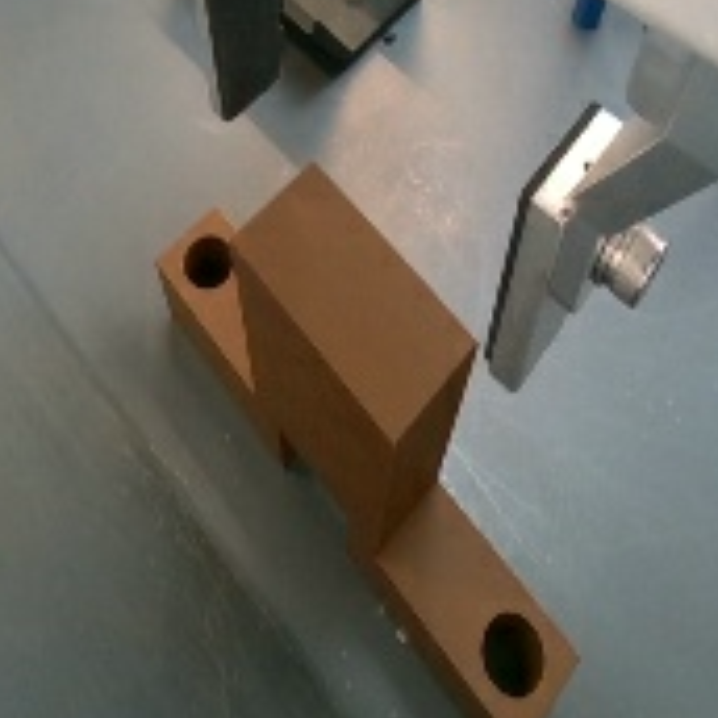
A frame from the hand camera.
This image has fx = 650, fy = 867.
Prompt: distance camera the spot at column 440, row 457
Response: 7.9 inches, roughly.

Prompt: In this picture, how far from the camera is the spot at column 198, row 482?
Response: It's 9.8 inches away.

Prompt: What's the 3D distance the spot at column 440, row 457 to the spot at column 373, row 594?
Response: approx 2.3 inches

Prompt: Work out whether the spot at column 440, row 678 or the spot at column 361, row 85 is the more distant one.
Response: The spot at column 361, row 85, I'd say.

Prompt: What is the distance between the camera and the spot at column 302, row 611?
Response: About 9.2 inches from the camera.

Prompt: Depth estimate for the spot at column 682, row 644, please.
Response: Looks like 9.3 inches.

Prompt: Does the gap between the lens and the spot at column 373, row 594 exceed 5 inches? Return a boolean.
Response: true

